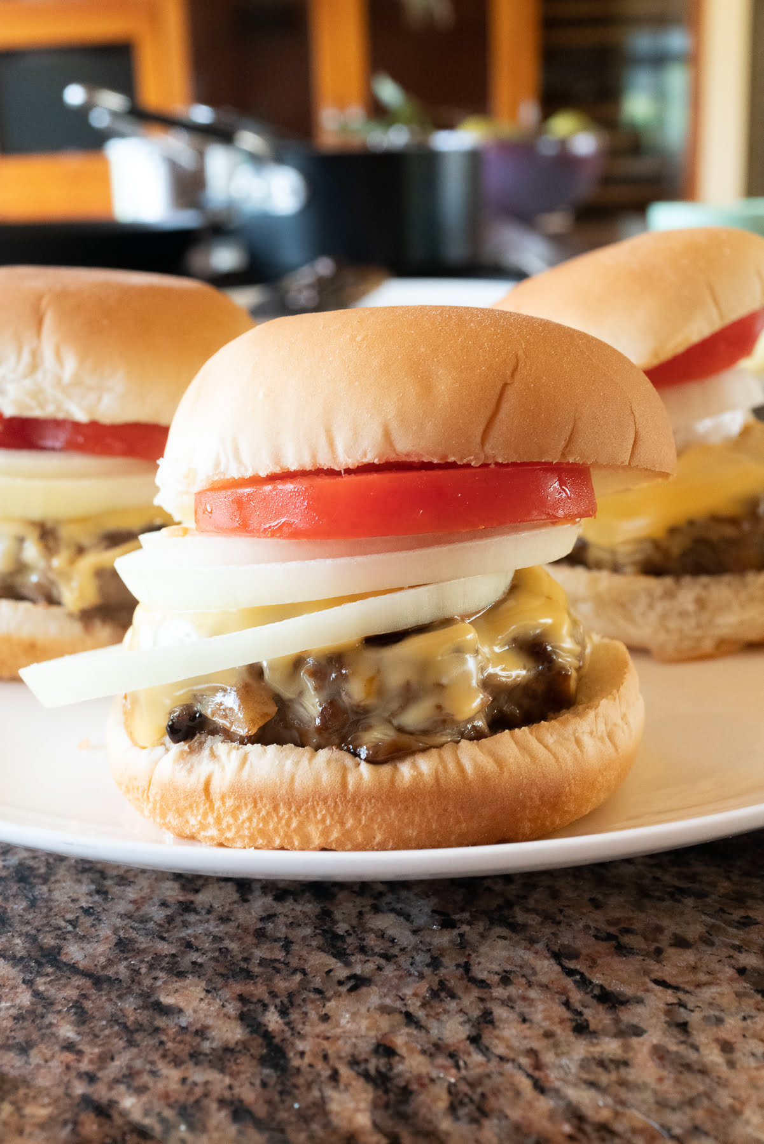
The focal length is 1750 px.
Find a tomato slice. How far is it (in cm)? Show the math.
Position in the image: (394, 501)
Endpoints: (195, 515), (593, 494)
Span in pixels = √((593 - 195)² + (515 - 494)²) = 399 px
Real span ≈ 7.7 cm
Depth = focal length × real span / span in pixels = 1750 × 7.7 / 399 = 33.8 cm
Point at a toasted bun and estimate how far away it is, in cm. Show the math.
Position in the image: (395, 790)
Endpoints: (134, 804), (633, 754)
Span in pixels = √((633 - 134)² + (804 - 754)²) = 501 px
Real span ≈ 9.8 cm
Depth = focal length × real span / span in pixels = 1750 × 9.8 / 501 = 34.2 cm
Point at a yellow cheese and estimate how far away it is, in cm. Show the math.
Position in the image: (375, 663)
Endpoints: (127, 698), (577, 640)
Span in pixels = √((577 - 127)² + (698 - 640)²) = 454 px
Real span ≈ 9.1 cm
Depth = focal length × real span / span in pixels = 1750 × 9.1 / 454 = 35.1 cm
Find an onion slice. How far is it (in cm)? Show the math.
Position in the image: (257, 640)
Endpoints: (34, 689), (507, 586)
Span in pixels = √((507 - 34)² + (689 - 586)²) = 484 px
Real span ≈ 9.5 cm
Depth = focal length × real span / span in pixels = 1750 × 9.5 / 484 = 34.3 cm
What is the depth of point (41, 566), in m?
0.445
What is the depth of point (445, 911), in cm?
32.4
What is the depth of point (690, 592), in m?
0.446
